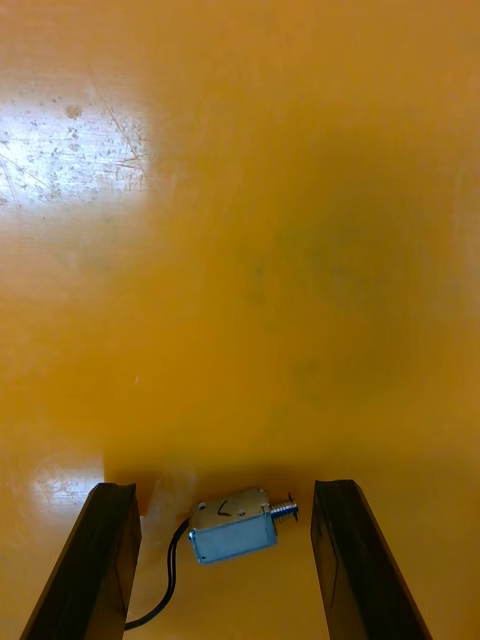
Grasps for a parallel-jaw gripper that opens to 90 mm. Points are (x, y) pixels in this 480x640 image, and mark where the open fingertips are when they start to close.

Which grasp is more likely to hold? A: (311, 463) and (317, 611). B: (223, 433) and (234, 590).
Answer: B

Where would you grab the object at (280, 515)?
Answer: [[225, 461], [260, 563]]

